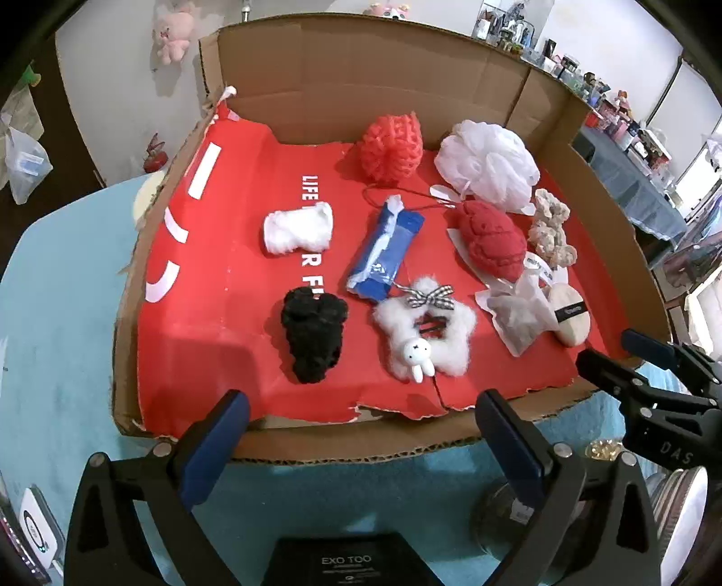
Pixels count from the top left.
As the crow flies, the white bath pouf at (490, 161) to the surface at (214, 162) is nine inches.
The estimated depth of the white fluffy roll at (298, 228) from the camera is six inches.
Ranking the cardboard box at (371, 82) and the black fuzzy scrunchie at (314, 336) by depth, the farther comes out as the cardboard box.
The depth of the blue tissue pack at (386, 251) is six inches.
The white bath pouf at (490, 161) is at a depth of seven inches.
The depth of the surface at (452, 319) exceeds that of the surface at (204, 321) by one inch.
